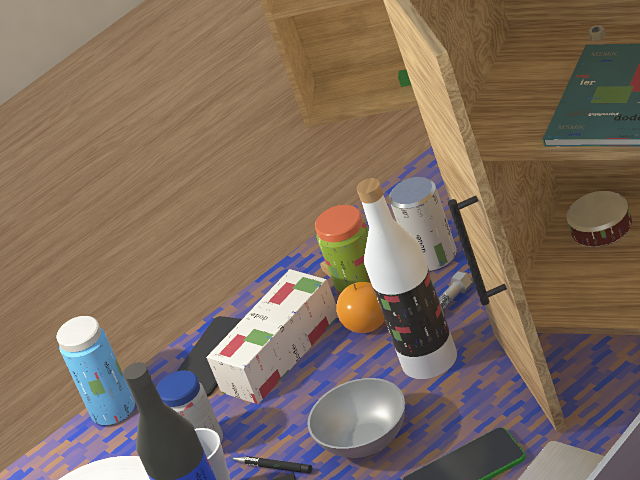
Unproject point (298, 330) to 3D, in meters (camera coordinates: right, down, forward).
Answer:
(-0.029, 0.122, 3.658)

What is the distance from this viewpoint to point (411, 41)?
3187 millimetres

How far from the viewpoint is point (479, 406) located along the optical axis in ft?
11.464

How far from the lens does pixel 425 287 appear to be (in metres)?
3.491

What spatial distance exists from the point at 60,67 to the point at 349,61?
30.76 inches

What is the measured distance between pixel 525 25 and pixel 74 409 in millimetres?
1951

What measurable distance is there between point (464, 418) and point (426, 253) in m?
0.315

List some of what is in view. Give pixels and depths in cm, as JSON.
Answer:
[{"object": "bottle", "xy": [405, 290], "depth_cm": 347.5}, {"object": "jar", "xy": [95, 370], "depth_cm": 361.6}]

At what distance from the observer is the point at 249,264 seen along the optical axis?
547.3cm

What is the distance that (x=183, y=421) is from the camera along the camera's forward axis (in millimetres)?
3317

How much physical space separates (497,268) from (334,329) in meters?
0.455

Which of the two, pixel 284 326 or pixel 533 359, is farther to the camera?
pixel 284 326

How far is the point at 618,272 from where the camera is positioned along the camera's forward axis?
3.603 m

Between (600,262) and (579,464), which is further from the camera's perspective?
(600,262)

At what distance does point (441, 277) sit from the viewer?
3722 mm

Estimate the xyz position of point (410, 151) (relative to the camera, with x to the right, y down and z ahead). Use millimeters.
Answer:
(188, -184, 5614)

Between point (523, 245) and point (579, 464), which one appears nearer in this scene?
point (579, 464)

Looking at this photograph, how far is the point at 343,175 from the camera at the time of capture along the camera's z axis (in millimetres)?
5617
